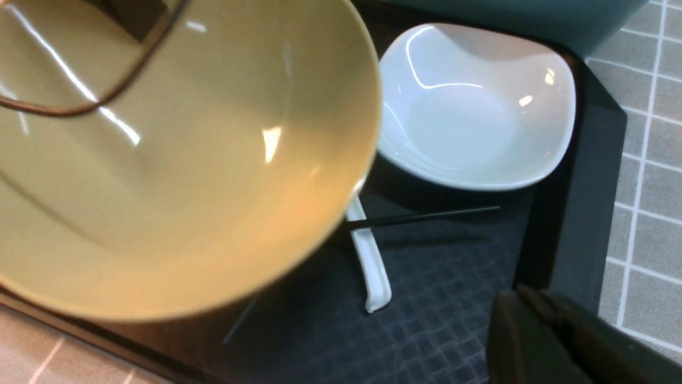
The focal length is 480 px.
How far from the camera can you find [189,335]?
278mm

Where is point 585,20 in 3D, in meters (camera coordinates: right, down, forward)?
(0.158, -0.122, 0.327)

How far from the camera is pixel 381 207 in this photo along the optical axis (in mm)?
312

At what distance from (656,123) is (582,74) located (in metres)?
0.067

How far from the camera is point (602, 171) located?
288 millimetres

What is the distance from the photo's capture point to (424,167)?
302mm

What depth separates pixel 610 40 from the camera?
1.250 ft

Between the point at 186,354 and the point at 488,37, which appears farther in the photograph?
the point at 488,37

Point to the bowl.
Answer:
(160, 160)

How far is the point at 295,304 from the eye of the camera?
28.4cm

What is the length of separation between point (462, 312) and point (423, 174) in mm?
84

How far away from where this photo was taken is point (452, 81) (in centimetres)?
35.0

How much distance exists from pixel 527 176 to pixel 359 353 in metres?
0.141

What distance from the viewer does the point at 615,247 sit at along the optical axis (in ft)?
0.994

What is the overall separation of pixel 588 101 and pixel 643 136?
0.060 m

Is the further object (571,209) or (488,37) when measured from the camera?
(488,37)

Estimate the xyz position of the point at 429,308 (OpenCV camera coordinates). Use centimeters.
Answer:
(4.6, 6.2, 28.1)
